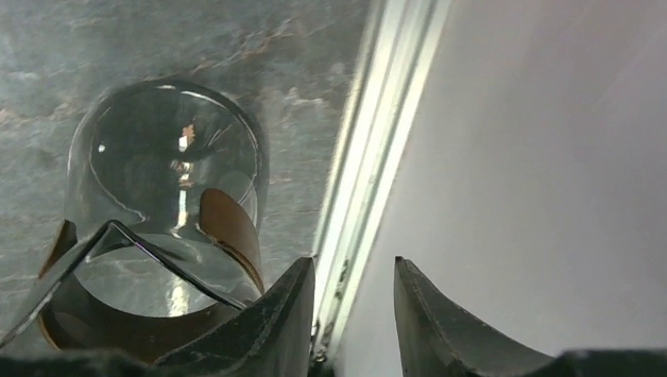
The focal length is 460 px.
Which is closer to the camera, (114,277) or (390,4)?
(390,4)

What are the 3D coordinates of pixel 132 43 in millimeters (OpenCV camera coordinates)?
(-86, -62, 205)

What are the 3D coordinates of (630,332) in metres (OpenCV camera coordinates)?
(0.095, 0.046, 0.137)

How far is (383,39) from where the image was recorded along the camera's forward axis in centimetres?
23.4

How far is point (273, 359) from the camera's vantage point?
3.02 inches

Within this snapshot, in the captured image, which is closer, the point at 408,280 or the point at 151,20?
the point at 408,280

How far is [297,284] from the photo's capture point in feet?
0.387

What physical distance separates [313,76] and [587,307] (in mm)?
157

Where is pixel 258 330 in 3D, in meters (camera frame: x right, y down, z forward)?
(-0.014, 0.028, 0.088)

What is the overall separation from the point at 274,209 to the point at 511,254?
5.17 inches

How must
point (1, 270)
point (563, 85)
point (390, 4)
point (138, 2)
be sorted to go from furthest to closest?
point (1, 270)
point (390, 4)
point (138, 2)
point (563, 85)

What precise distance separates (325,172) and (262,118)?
47 mm

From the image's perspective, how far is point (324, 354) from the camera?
40.9 cm

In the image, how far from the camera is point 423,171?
27.8cm

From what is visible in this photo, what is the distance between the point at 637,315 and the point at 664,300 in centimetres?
1.1

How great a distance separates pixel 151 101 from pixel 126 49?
2.5 centimetres

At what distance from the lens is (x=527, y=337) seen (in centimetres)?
18.0

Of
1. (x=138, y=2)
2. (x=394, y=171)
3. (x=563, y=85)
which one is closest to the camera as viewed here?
(x=563, y=85)

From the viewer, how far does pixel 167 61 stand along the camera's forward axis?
8.35 inches

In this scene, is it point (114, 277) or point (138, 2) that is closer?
point (138, 2)

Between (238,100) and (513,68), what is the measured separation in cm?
13.0

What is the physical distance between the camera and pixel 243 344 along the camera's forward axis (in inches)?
3.18

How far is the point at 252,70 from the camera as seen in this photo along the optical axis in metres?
0.222
